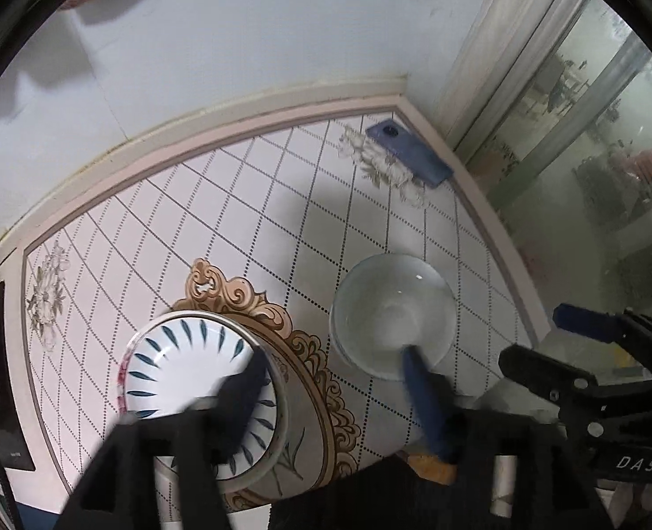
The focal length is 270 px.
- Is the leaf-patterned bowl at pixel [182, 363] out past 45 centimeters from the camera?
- no
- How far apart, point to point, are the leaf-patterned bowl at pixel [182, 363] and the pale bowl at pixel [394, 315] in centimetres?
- 27.4 centimeters
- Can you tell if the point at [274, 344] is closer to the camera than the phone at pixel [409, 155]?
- yes
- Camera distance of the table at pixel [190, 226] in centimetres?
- 35.3 centimeters
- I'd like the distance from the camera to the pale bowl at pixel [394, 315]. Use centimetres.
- 32.9 centimeters
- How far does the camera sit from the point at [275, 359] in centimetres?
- 30.6 centimeters
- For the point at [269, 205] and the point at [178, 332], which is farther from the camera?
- the point at [269, 205]
